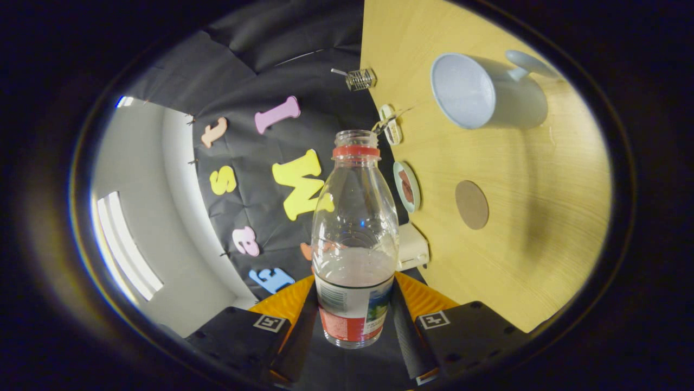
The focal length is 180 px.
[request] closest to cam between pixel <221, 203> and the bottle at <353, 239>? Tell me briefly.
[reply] Of pixel <221, 203> and the bottle at <353, 239>, nearest the camera position is the bottle at <353, 239>.
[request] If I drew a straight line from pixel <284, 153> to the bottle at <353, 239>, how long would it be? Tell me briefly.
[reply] Taking depth into account, pixel <284, 153> and the bottle at <353, 239> are 92.0 cm apart.
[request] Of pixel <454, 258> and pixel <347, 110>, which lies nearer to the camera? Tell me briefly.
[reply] Of pixel <454, 258> and pixel <347, 110>, the one in front from the camera's view is pixel <454, 258>.
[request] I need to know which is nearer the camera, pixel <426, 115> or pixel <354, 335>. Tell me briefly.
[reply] Checking pixel <426, 115> against pixel <354, 335>, the one with less depth is pixel <354, 335>.
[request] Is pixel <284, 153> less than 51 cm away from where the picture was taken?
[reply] no
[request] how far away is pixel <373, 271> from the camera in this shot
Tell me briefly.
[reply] Pixel <373, 271> has a depth from the camera of 9.9 cm.
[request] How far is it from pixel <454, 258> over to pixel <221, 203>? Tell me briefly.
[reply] The segment joining pixel <454, 258> and pixel <221, 203> has a length of 140.9 cm.
